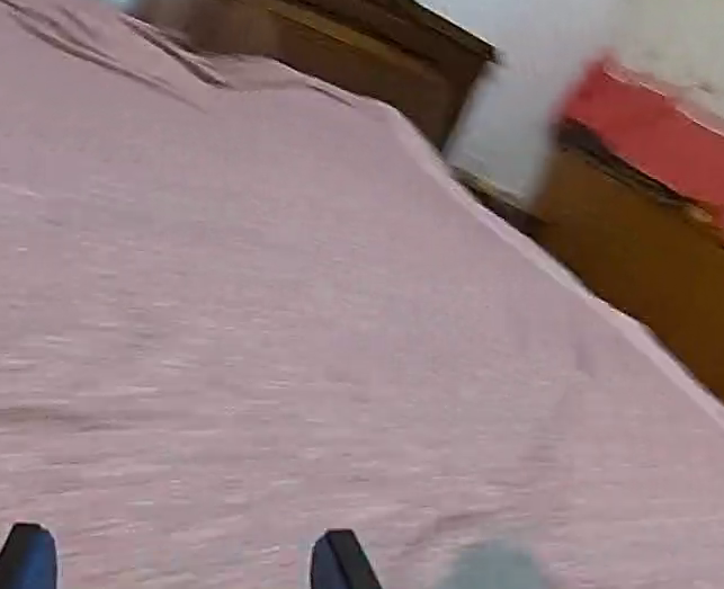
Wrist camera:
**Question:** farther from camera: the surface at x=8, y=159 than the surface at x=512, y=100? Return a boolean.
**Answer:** False

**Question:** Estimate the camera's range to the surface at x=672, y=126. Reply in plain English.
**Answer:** Looks like 2.438 metres.

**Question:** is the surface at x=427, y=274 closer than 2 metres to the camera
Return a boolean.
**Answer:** True

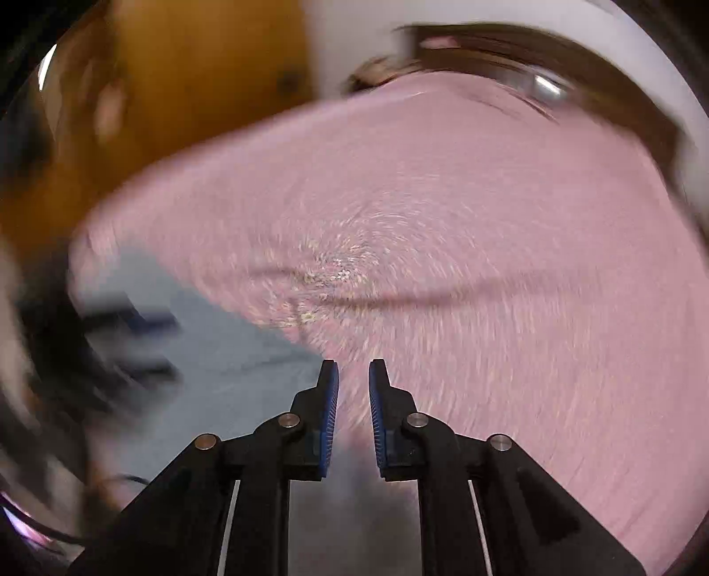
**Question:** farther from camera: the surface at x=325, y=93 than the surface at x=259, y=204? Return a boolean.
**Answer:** True

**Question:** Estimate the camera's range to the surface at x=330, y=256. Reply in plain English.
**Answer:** Looks like 0.302 metres.

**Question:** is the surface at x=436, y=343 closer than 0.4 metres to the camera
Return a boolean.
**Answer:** True

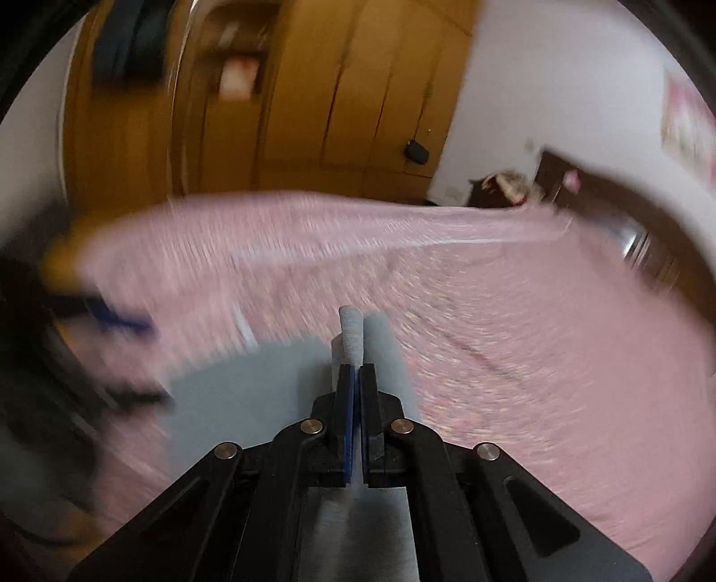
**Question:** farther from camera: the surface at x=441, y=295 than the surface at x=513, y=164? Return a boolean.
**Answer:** False

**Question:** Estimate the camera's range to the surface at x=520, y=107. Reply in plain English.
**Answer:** Looks like 1.519 metres.

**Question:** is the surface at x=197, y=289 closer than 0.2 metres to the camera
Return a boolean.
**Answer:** False

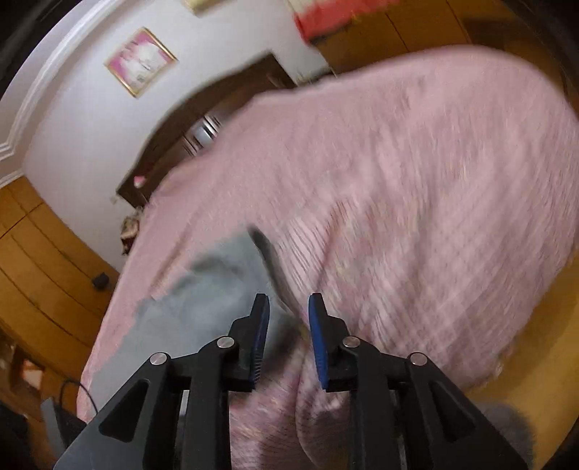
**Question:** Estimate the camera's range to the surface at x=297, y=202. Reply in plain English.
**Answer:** Looks like 0.294 metres.

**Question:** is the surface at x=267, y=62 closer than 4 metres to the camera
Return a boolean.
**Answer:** True

